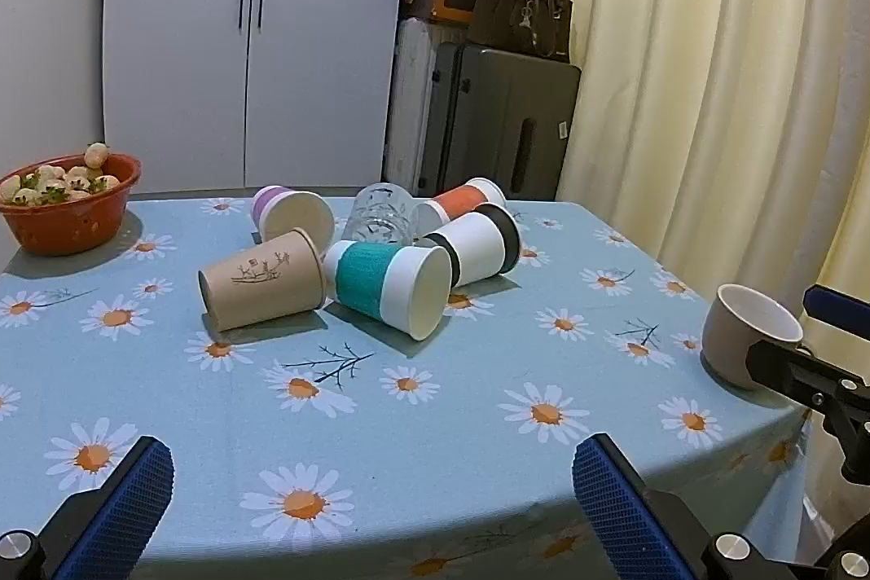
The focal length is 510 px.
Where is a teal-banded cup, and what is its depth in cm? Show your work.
Pixel: (398, 287)
Edge pixels: (383, 321), (389, 244)
Span in pixels = √((389 - 383)² + (321 - 244)²) = 77 px
Actual span ≈ 6.1 cm
Distance = focal length × actual span / span in pixels = 510 × 6.1 / 77 = 40.4 cm
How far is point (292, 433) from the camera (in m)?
0.307
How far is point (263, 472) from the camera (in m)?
0.277
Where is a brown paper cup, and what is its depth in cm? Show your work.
Pixel: (272, 280)
Edge pixels: (203, 300), (320, 264)
Span in pixels = √((320 - 203)² + (300 - 264)²) = 122 px
Actual span ≈ 9.5 cm
Distance = focal length × actual span / span in pixels = 510 × 9.5 / 122 = 39.7 cm
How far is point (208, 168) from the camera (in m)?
1.669
